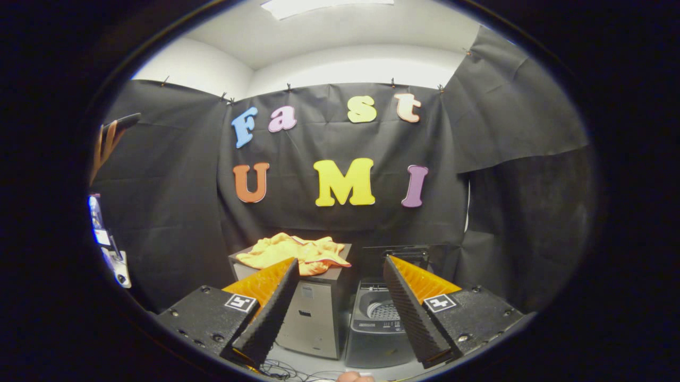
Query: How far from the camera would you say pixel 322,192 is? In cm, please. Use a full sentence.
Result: The estimated depth of pixel 322,192 from the camera is 102.7 centimetres.
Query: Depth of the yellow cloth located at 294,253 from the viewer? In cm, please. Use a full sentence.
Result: Seen from the camera, the yellow cloth located at 294,253 lies at a depth of 54.3 centimetres.
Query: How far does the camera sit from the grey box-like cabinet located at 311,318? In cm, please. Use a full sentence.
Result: In camera coordinates, the grey box-like cabinet located at 311,318 has a depth of 42.5 centimetres.
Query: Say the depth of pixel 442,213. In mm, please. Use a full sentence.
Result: Looking through the camera, pixel 442,213 is about 940 millimetres away.
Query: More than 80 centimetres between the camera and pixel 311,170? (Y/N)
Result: Y
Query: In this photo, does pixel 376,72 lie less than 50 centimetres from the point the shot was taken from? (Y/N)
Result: N
